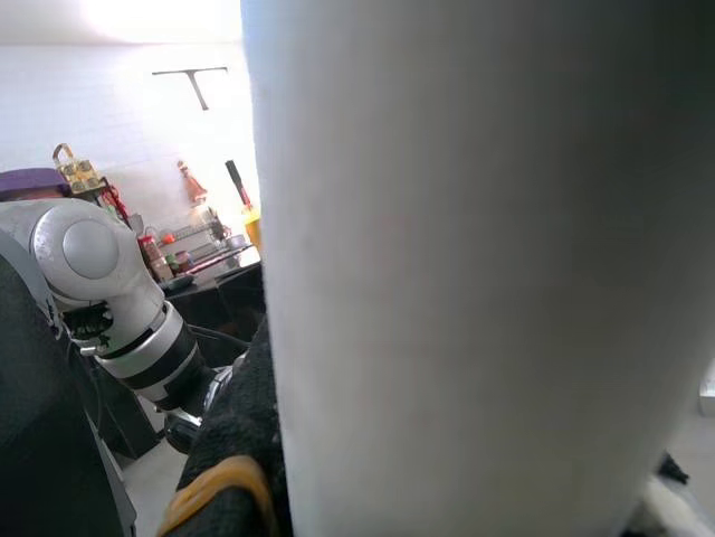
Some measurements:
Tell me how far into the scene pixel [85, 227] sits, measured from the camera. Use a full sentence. Measured from the camera, pixel [85, 227] is 288 mm away.
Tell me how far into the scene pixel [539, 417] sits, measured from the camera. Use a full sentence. Measured from the camera, pixel [539, 417] is 54 mm away.
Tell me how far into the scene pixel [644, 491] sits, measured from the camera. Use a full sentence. Measured from the camera, pixel [644, 491] is 67 mm away.
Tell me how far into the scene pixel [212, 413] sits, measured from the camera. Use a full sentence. Measured from the camera, pixel [212, 413] is 68 mm away.
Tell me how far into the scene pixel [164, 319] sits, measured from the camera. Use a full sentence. Measured from the camera, pixel [164, 319] is 353 mm away.
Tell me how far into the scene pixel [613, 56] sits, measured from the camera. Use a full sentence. Measured from the camera, pixel [613, 56] is 42 mm away.
